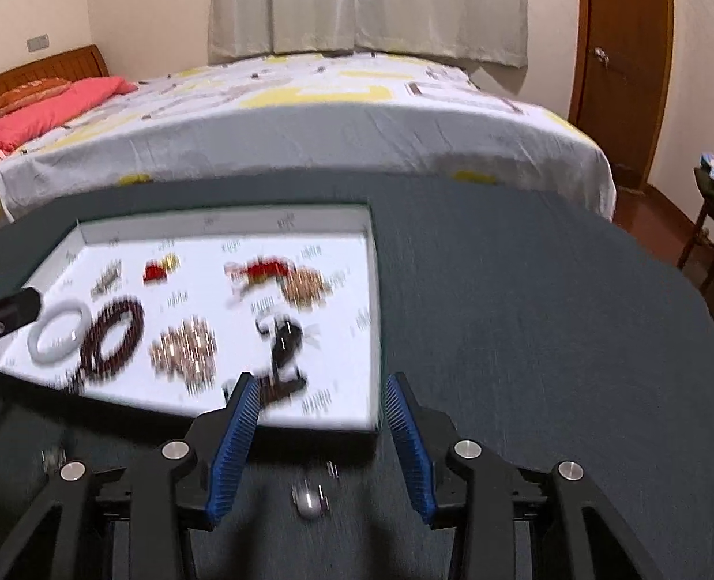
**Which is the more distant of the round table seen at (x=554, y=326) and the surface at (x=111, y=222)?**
The surface at (x=111, y=222)

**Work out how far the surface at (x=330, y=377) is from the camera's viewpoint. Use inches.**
8.1 inches

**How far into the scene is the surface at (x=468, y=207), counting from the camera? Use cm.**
40.0 centimeters

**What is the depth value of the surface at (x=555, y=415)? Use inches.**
7.4 inches

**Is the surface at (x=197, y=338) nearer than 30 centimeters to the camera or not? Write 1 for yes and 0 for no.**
1

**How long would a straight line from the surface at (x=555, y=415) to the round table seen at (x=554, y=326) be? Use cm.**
8.2 centimeters

